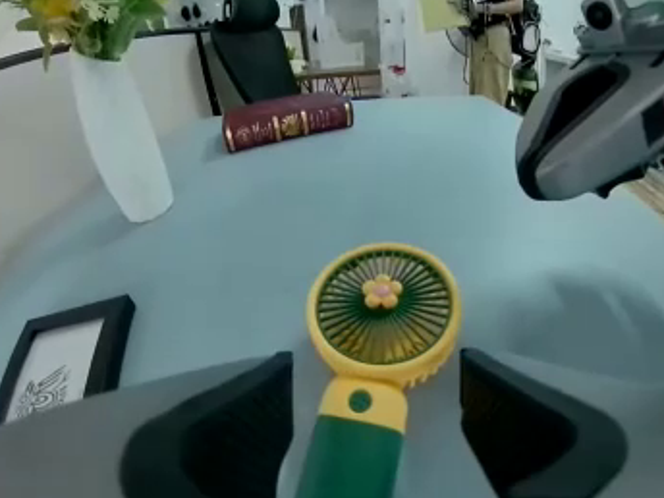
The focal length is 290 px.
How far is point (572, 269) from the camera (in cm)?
19.9
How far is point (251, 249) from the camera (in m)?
0.239
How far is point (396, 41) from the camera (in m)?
3.601
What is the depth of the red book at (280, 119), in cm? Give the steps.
Actual size ≈ 22.1 cm
Edge pixels: (222, 132), (351, 104)
Apparent size = √((351 − 222)² + (132 − 104)²) = 132 px
Depth = focal length × actual size ÷ apparent size = 290 × 22.1 ÷ 132 = 48.6 cm
